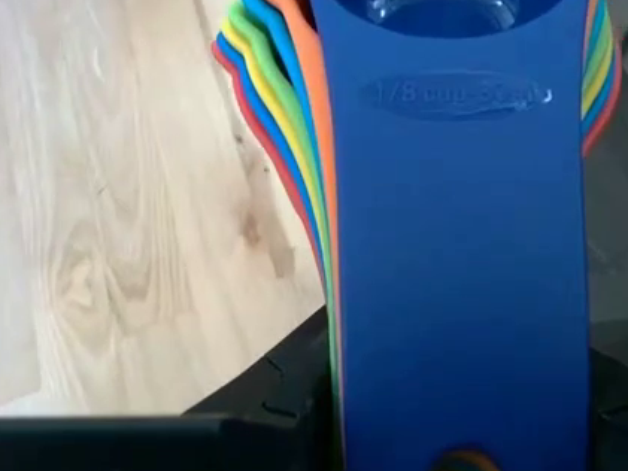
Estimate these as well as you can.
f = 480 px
**Question:** What's the z-distance of point (42, 130) from the camera?
[a] 33 cm [b] 70 cm
**Answer:** a

**Question:** depth from camera for point (412, 231)
[a] 3 cm [b] 6 cm
**Answer:** b

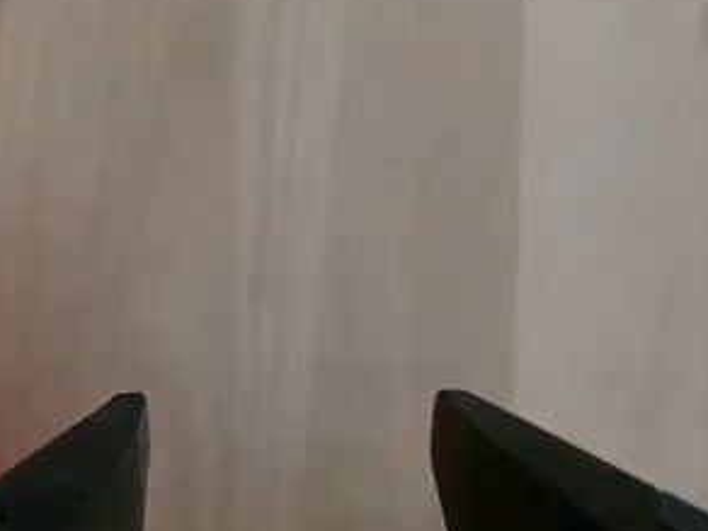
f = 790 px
**Question:** What's the z-distance of point (345, 367) from the camera?
[a] 37 cm [b] 19 cm [c] 70 cm [d] 135 cm
**Answer:** b

**Question:** depth from camera for point (90, 192)
[a] 160 cm [b] 19 cm [c] 79 cm [d] 39 cm
**Answer:** b

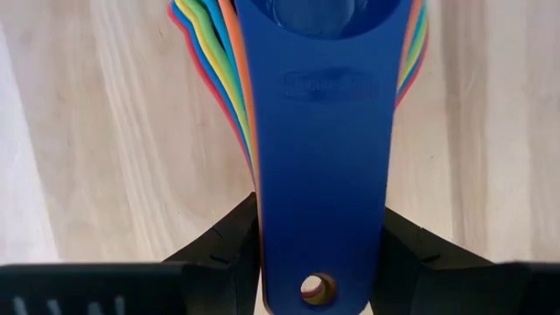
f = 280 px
**Question:** What's the z-distance of point (89, 276) from the camera?
[a] 2 cm [b] 3 cm
**Answer:** b

**Question:** depth from camera for point (68, 129)
[a] 31 cm [b] 16 cm [c] 61 cm
**Answer:** b

